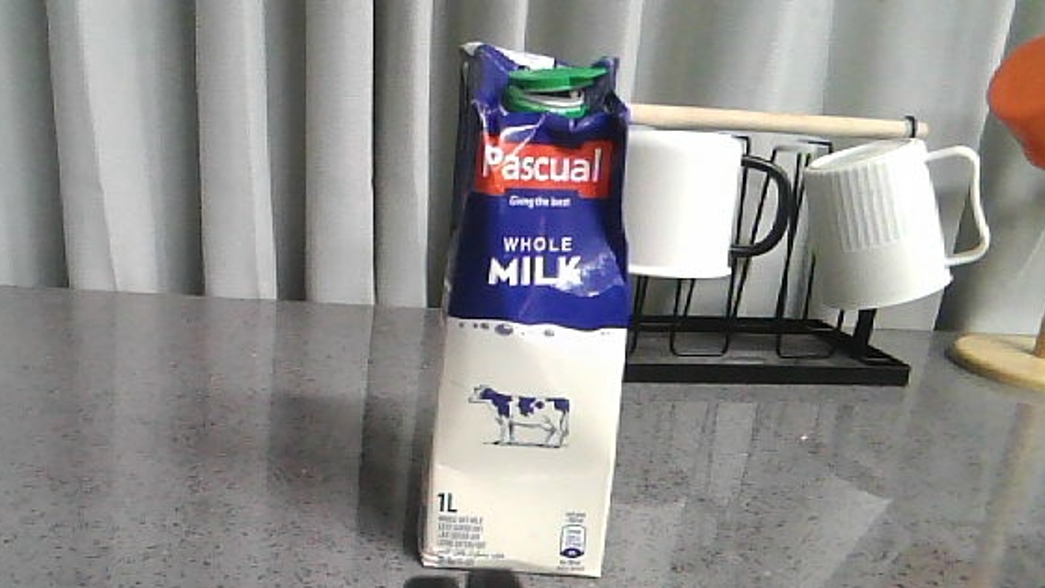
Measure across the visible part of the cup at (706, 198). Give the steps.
True size ≈ 8.8 cm
Opposite edges: (701, 277), (711, 134)
Size in pixels = √((711 − 701)² + (277 − 134)²) = 143 px
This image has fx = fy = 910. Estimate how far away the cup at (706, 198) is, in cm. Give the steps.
Depth = focal length × true size ÷ size in pixels = 910 × 8.8 ÷ 143 = 56.0 cm
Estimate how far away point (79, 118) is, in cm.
68.5
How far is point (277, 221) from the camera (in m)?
0.770
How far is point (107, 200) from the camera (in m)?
0.709
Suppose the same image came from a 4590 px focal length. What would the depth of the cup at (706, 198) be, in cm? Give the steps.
Depth = focal length × true size ÷ size in pixels = 4590 × 8.8 ÷ 143 = 282.5 cm
